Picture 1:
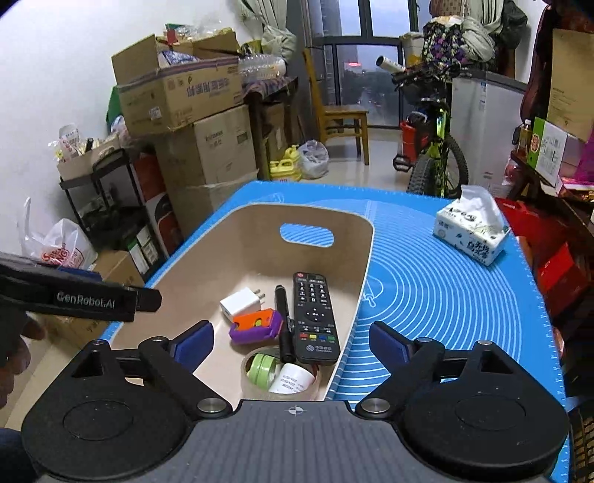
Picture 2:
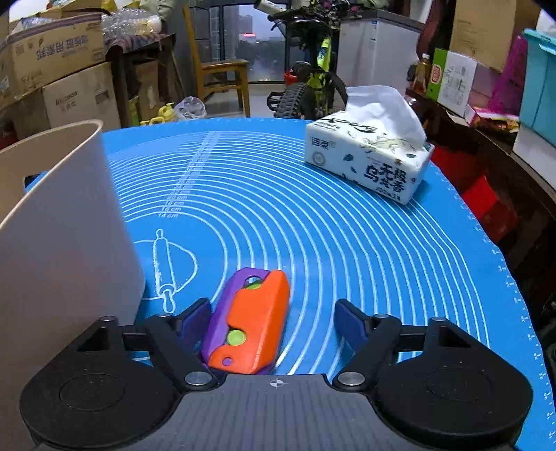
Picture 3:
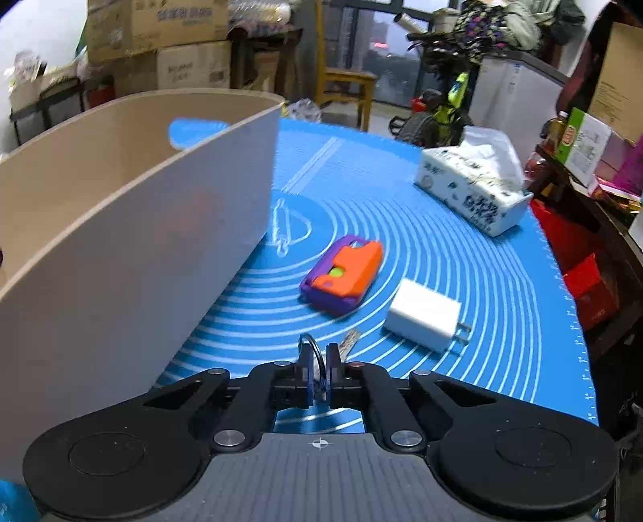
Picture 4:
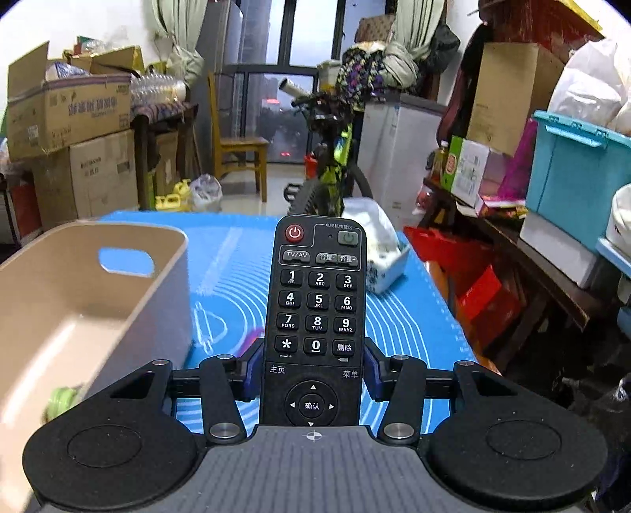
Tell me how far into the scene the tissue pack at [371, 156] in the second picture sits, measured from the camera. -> Roughly 0.238 m.
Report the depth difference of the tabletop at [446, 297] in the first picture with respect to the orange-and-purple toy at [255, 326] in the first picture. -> By about 0.054 m.
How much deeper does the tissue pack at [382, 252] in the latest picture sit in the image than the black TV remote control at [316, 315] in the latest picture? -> The gap is 0.281 m.
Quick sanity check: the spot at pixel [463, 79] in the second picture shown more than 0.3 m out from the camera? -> yes
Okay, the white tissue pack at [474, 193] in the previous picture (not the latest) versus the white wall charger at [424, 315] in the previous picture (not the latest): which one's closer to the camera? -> I'd say the white wall charger.
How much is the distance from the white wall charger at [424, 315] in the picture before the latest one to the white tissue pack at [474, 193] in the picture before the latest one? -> That's roughly 0.199 m.
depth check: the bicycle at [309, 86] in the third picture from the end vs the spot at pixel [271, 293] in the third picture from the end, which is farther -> Probably the bicycle at [309, 86] in the third picture from the end.
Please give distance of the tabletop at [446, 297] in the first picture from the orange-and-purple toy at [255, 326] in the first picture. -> roughly 0.279 m
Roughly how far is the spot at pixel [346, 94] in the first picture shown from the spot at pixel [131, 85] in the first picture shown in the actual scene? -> Estimated: 2.633 m.
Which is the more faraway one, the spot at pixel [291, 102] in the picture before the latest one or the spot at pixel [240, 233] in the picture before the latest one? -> The farther one is the spot at pixel [291, 102] in the picture before the latest one.
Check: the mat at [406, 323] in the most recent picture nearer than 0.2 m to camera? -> no
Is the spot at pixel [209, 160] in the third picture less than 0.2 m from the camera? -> yes
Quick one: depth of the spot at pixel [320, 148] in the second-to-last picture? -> Approximately 0.425 m.
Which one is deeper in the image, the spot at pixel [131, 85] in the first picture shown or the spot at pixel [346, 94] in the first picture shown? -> Looks like the spot at pixel [346, 94] in the first picture shown.
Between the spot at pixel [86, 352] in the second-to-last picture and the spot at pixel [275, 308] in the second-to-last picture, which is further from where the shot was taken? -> The spot at pixel [275, 308] in the second-to-last picture is more distant.
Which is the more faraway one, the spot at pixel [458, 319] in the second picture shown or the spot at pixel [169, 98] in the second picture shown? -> That would be the spot at pixel [169, 98] in the second picture shown.
